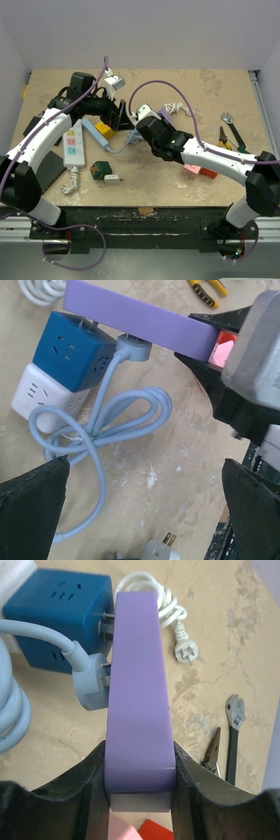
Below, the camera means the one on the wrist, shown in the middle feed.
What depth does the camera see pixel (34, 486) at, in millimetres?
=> 108 mm.
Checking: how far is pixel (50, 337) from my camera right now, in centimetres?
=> 25.5 cm.
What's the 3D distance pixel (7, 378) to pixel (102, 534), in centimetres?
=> 23.2 cm.
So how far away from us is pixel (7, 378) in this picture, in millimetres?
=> 323 mm.
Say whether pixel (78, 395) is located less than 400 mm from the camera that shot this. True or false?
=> True.
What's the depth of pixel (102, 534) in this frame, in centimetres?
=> 33.2 cm.
